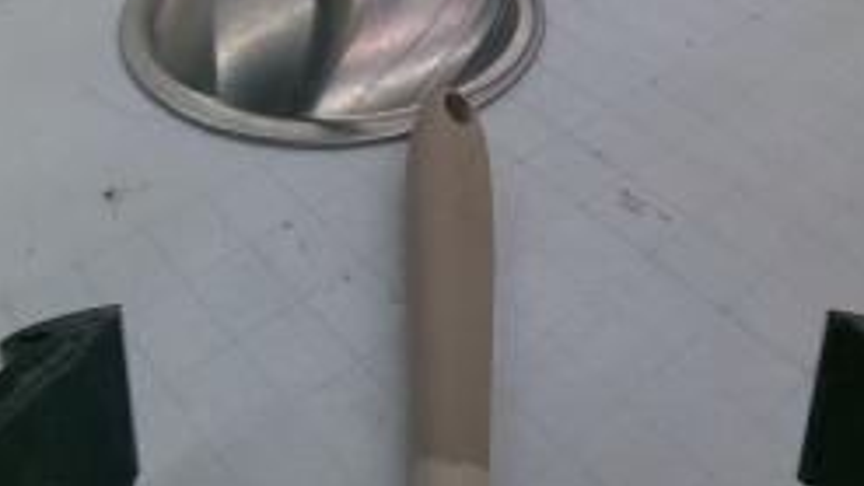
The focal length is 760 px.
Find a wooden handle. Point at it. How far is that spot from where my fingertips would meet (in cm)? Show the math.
Where the fingertips would meet: at (457, 354), depth: about 11.4 cm
Wooden handle: at (449, 393), depth: about 16.1 cm
Ahead = object depth - fingertip depth = 16.1 - 11.4 = 4.7 cm
Right of the fingertips: about 0.3 cm
Down from the fingertips: about 1.1 cm
Distance = sqrt(ahead^2 + right^2 + down^2) = sqrt(4.7^2 + 0.3^2 + 1.1^2) = 4.8 cm
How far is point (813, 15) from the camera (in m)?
0.268
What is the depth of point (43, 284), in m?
0.196
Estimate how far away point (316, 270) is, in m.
0.198
